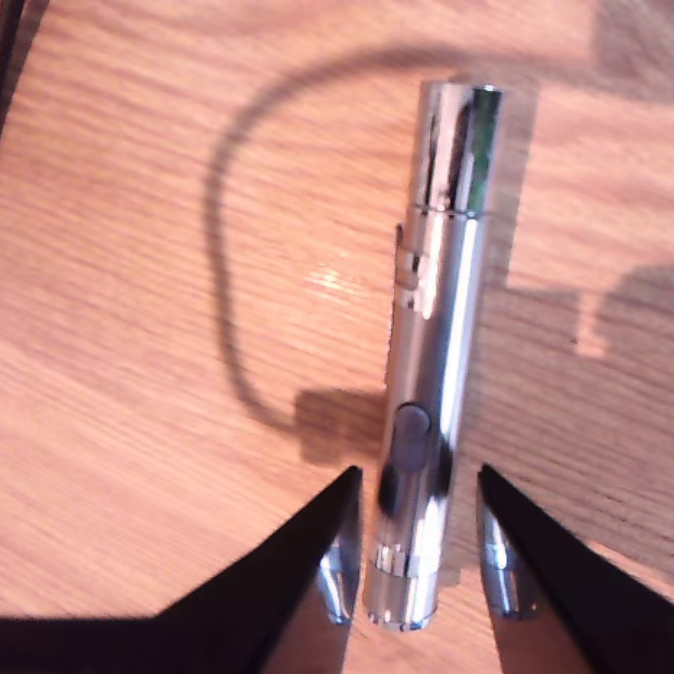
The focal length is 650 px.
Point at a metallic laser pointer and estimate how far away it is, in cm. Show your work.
Location: (443, 237)
Endpoints: (392, 627), (462, 83)
Size in pixels = sqrt((462 - 392)**2 + (627 - 83)**2) = 548 px
Real size ~ 10.4 cm
Distance from the camera = focal length * real size / size in pixels = 650 * 10.4 / 548 = 12.3 cm
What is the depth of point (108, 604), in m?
0.173
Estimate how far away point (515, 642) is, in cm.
10.1
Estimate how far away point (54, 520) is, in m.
0.170
